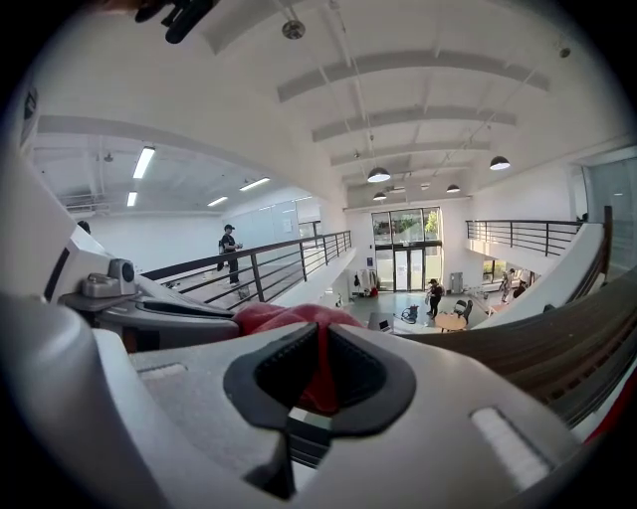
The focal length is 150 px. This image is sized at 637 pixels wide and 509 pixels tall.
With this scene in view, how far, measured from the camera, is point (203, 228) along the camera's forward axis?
539.9 cm

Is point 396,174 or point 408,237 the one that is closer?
point 396,174

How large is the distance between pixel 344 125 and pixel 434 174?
422.2 centimetres

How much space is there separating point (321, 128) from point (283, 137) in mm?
1495

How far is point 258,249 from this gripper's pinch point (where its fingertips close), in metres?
1.915

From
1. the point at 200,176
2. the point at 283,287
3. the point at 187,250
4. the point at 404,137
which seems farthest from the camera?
the point at 187,250

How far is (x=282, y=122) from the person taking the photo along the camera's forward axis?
2157 millimetres

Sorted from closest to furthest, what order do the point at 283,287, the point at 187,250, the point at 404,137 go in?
the point at 283,287
the point at 404,137
the point at 187,250

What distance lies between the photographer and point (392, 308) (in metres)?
5.640

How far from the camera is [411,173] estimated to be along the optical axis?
4.974m

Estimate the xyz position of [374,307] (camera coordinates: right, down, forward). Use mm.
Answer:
(2195, 2362, 5952)

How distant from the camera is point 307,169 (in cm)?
305.6

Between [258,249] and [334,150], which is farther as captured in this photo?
[334,150]

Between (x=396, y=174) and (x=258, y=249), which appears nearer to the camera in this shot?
(x=258, y=249)

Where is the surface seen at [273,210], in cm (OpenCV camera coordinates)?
(-179.9, -151.5, 528.1)

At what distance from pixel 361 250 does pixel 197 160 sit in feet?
23.239

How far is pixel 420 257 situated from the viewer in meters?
6.315

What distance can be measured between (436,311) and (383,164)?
18.541 feet

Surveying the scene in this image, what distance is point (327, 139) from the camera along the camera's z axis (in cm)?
332.4

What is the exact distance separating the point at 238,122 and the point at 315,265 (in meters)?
3.191

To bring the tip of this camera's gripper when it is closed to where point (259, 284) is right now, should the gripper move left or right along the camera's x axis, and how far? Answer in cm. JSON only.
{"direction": "left", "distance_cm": 77.7}

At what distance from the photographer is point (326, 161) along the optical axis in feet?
14.031

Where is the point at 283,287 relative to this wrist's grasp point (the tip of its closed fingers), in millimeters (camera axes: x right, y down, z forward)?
(-661, 565, 2385)

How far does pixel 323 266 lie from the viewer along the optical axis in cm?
390.1

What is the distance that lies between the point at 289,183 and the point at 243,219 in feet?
13.369

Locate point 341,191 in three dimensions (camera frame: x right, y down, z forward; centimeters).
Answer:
(81.7, -253.5, 607.6)

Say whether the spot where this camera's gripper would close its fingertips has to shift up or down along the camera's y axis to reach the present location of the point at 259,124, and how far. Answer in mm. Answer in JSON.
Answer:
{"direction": "up", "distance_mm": 1814}
